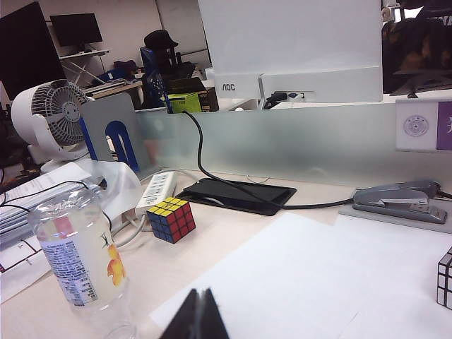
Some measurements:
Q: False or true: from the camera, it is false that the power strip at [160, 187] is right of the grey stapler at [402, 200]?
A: true
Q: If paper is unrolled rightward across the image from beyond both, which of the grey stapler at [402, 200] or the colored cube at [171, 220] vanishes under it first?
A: the colored cube
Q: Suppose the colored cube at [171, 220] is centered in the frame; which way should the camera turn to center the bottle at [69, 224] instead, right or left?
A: left
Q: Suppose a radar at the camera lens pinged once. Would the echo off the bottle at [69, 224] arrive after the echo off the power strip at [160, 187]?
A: no
